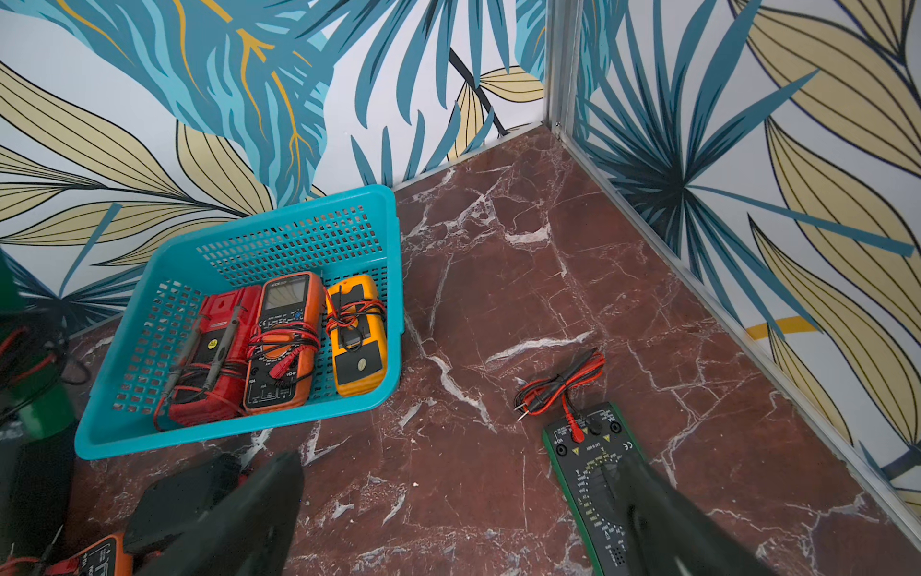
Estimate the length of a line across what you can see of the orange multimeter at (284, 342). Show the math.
True size ≈ 8.6 cm
Endpoints: (250, 339), (318, 346)
Apparent size = √((318 − 250)² + (346 − 339)²) = 68 px
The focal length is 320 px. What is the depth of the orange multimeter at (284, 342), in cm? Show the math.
Depth = focal length × true size ÷ apparent size = 320 × 8.6 ÷ 68 = 40.5 cm
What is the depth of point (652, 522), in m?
0.078
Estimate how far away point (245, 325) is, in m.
0.428
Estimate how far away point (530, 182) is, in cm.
51.3
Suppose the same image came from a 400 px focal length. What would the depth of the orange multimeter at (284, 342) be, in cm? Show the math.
Depth = focal length × true size ÷ apparent size = 400 × 8.6 ÷ 68 = 50.6 cm
